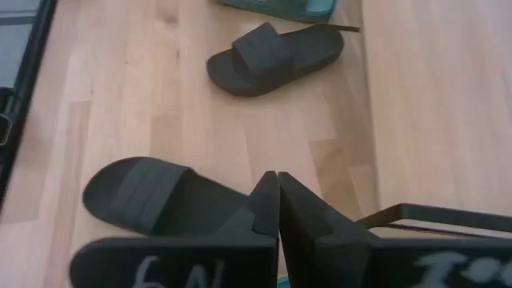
The black slide at pixel [270, 58] is fixed in place; which horizontal direction should the strap at pixel [146, 187] be shifted to reach it?
right
If the strap at pixel [146, 187] were slid to the black slide at pixel [270, 58], which way would it move in the image, down or up?
up
